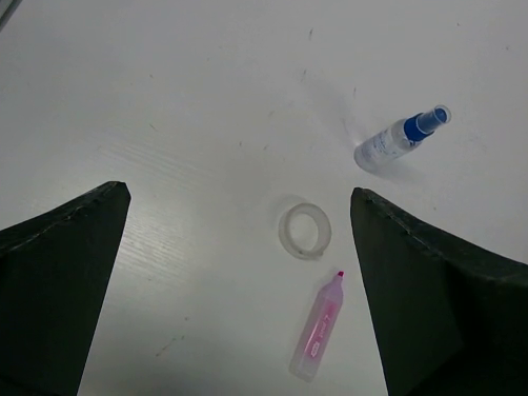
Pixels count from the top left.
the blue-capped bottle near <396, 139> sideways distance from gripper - right 14 cm
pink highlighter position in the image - <317, 339>
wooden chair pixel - not visible
